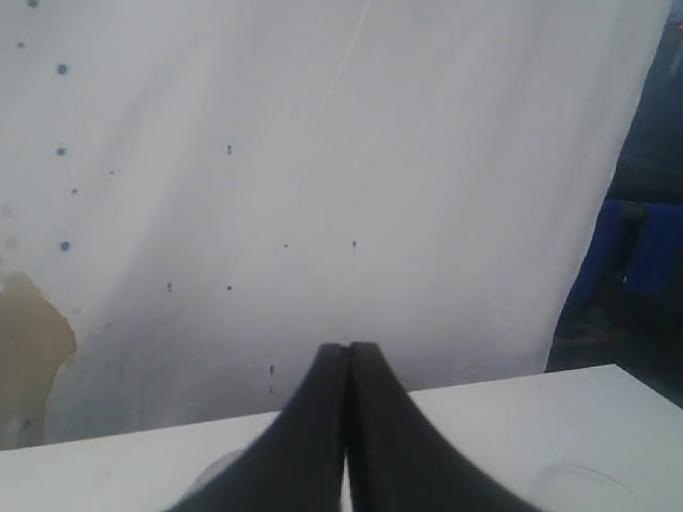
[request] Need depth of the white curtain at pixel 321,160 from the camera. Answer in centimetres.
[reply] Roughly 63.5 centimetres.
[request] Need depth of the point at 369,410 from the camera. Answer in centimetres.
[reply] Roughly 8.7 centimetres.
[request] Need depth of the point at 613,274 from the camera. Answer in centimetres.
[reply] Roughly 166.7 centimetres.
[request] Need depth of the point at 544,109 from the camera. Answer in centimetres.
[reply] Roughly 72.3 centimetres.
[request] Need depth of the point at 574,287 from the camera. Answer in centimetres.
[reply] Roughly 89.3 centimetres.
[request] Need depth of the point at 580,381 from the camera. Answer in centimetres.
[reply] Roughly 85.0 centimetres.
